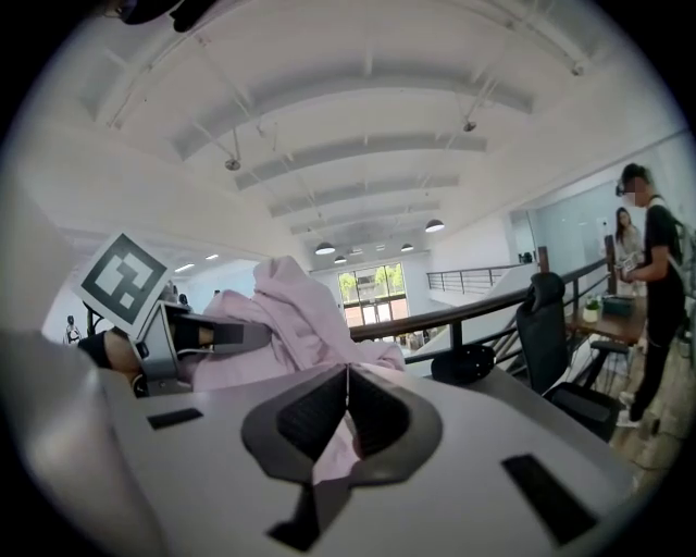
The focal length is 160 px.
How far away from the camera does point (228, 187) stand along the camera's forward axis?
2.62 meters

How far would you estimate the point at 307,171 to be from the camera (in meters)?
3.13

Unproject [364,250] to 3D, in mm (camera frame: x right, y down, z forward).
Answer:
(647, -1276, 7018)

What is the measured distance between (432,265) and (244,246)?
7.07 m

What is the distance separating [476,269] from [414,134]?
154.95 inches

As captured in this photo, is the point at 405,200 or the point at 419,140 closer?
the point at 419,140

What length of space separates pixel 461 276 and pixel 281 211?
20.086 ft

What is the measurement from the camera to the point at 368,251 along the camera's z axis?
22.994ft

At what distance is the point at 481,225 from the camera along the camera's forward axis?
3841 mm

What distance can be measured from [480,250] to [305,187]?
17.068 feet

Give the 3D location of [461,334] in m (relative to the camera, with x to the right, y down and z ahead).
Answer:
(0.611, 0.298, 0.772)

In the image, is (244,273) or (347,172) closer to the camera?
(347,172)

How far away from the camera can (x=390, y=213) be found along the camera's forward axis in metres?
5.27

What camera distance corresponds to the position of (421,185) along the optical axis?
4096 mm

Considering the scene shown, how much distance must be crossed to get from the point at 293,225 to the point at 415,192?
4152mm

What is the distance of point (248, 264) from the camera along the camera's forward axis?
17.007 feet

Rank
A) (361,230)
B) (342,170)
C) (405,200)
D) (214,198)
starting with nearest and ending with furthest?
(214,198)
(342,170)
(405,200)
(361,230)

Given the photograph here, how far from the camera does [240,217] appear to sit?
122.21 inches

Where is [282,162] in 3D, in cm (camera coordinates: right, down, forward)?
(-132.3, -229.9, 266.7)

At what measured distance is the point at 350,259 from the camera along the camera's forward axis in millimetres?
7157

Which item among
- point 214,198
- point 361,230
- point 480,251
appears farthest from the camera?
point 361,230

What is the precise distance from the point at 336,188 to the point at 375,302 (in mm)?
4954
